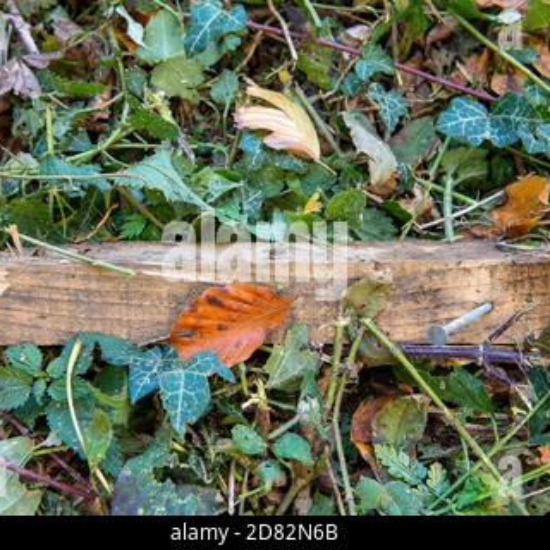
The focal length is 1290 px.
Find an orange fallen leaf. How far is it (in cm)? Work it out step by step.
Position in the image: (229, 322)
Endpoints: (171, 342), (291, 299)
Size in the image = sqrt((291 - 171)^2 + (342 - 299)^2) = 127 px
Actual size: about 6.9 cm
Distance = focal length * actual size / size in the image = 1290 * 6.9 / 127 = 70.1 cm
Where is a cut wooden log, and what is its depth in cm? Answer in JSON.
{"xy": [186, 272], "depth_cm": 70.2}
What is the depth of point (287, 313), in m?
0.708
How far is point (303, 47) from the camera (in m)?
0.832
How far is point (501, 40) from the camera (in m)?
0.839
